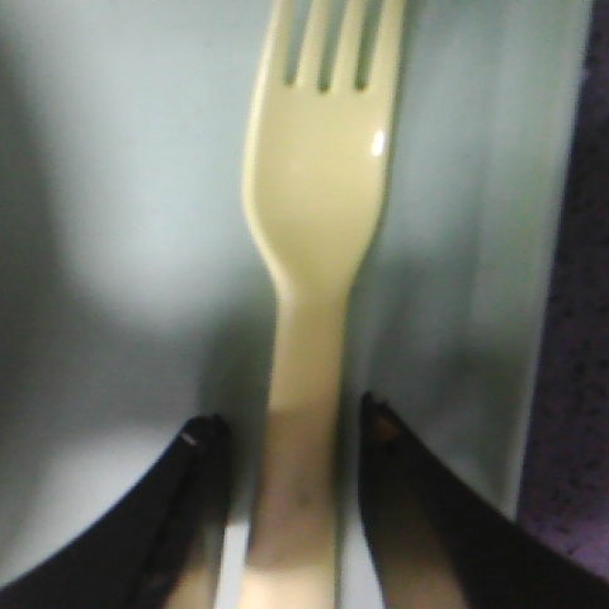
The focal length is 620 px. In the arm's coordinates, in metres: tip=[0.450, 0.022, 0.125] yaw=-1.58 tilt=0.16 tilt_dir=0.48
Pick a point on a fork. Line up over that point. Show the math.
Fork: at (317, 138)
Where the gripper would land: (295, 461)
Error right in the picture: about 0.005 m
Error up in the picture: about 0.058 m
Picture right, in the arm's axes = (cos(yaw), sin(yaw)) = (cos(-1.58), sin(-1.58)) = (-0.009, -1.000)
Picture up, in the arm's axes = (-sin(yaw), cos(yaw)) = (1.000, -0.009)
Move = error right * picture right + error up * picture up = 0.005 * (-0.009, -1.000) + 0.058 * (1.000, -0.009) = (0.058, -0.006) m
Target = tip + move = (0.450, 0.022) + (0.058, -0.006) = (0.508, 0.016) m
Length of the move = sqrt(0.058^2 + (-0.006)^2) = 0.058 m
Lined up already (within 0.02 m)? 0.058 >= 0.02, so no
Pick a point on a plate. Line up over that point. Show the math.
Plate: at (78, 126)
Where the gripper would land: (295, 461)
Error right in the picture: about -0.035 m
Error up in the picture: about 0.062 m
Picture right, in the arm's axes = (cos(yaw), sin(yaw)) = (cos(-1.58), sin(-1.58)) = (-0.009, -1.000)
Picture up, in the arm's axes = (-sin(yaw), cos(yaw)) = (1.000, -0.009)
Move = error right * picture right + error up * picture up = -0.035 * (-0.009, -1.000) + 0.062 * (1.000, -0.009) = (0.062, 0.034) m
Target = tip + move = (0.450, 0.022) + (0.062, 0.034) = (0.512, 0.056) m
Length of the move = sqrt(0.062^2 + 0.034^2) = 0.071 m
Lined up already (within 0.02 m)? 0.071 >= 0.02, so no
